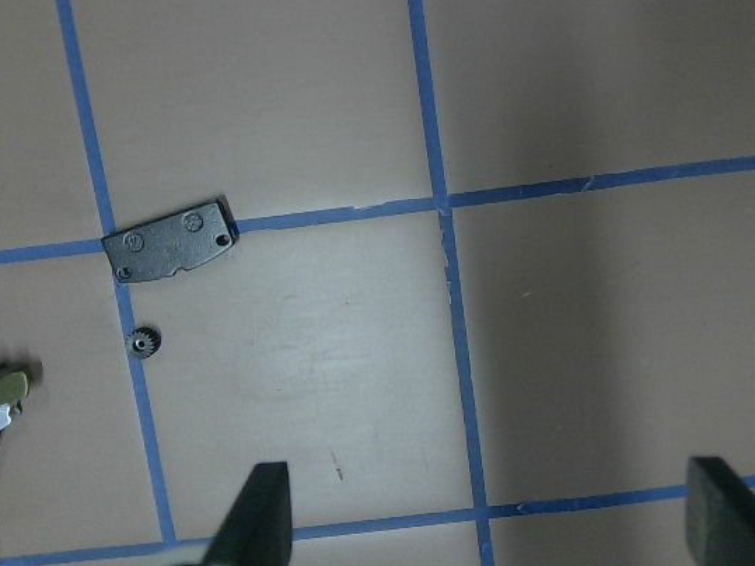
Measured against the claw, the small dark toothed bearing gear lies left.
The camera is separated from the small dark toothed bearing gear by 47.1cm.
